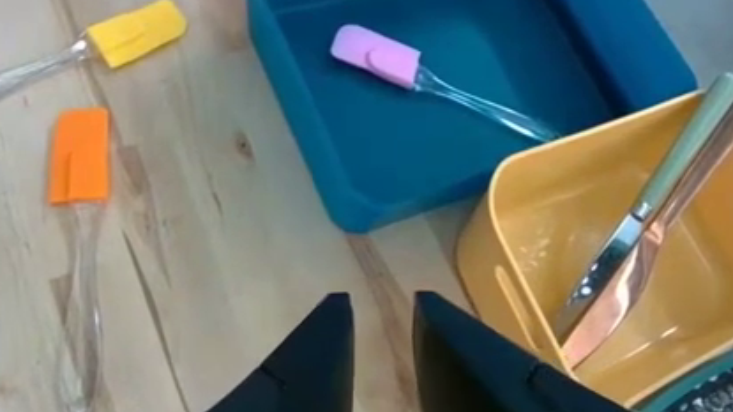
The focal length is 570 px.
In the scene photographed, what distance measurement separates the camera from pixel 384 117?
1.278ft

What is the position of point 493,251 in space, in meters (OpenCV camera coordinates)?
(0.065, 0.024, 0.299)

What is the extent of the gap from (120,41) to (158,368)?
0.203 meters

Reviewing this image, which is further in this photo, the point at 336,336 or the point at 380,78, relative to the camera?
the point at 380,78

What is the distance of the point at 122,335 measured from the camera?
0.296 metres

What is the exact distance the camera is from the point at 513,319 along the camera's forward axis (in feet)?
1.000

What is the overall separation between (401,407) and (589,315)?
0.122m

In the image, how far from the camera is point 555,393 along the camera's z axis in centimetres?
6.9

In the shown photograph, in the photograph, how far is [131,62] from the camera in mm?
356

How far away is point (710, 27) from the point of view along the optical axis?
74.76 inches

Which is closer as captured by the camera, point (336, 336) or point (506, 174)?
point (336, 336)

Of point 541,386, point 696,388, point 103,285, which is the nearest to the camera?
point 541,386

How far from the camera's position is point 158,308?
0.306 metres

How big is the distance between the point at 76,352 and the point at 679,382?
1.110 ft

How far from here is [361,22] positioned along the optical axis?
415 mm

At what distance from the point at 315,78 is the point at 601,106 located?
21.6cm

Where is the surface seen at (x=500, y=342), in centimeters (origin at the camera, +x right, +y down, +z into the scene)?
(1.9, 2.0, 8.4)

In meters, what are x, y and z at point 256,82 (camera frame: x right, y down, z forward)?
(-0.072, -0.081, 0.377)

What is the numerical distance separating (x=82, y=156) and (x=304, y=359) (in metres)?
0.295

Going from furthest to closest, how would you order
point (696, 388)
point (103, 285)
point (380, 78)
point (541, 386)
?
1. point (380, 78)
2. point (696, 388)
3. point (103, 285)
4. point (541, 386)

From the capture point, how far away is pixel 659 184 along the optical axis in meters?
0.347

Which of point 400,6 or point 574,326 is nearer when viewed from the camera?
point 574,326

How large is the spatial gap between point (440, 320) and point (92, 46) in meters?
0.342
